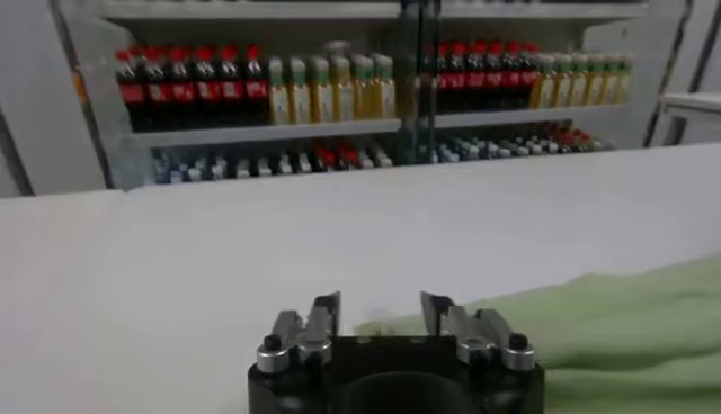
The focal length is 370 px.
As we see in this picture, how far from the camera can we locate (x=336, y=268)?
1.206ft

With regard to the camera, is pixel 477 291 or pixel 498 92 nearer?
pixel 477 291

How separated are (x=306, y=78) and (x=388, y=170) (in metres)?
0.77

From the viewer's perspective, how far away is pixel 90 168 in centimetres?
171.7

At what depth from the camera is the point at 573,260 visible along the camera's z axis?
0.38 metres

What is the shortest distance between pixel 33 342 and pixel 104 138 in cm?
97.5

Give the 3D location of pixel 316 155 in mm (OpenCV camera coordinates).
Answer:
(-175, -198, 1387)

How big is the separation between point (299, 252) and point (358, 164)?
1007 mm

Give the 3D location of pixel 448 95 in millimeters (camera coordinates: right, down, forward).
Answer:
(313, -411, 1336)

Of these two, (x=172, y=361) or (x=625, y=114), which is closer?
(x=172, y=361)

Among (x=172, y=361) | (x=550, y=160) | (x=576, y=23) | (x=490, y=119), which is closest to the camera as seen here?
(x=172, y=361)

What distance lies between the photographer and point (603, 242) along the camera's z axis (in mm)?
411

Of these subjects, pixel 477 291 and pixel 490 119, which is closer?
pixel 477 291

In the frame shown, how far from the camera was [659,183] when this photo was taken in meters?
0.56

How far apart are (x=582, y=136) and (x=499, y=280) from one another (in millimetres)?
1486

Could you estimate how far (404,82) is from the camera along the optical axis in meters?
1.23

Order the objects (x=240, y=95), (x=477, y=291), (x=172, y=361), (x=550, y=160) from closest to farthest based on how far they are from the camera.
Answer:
1. (x=172, y=361)
2. (x=477, y=291)
3. (x=550, y=160)
4. (x=240, y=95)

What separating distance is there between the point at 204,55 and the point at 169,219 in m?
0.87

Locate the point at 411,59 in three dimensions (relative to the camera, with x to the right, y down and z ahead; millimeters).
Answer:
(156, -475, 1171)

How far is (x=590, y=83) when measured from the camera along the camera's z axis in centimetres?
144.7

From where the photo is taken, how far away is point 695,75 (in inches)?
89.79

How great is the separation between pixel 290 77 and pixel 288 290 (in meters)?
1.01

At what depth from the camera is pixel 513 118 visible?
1.39 meters
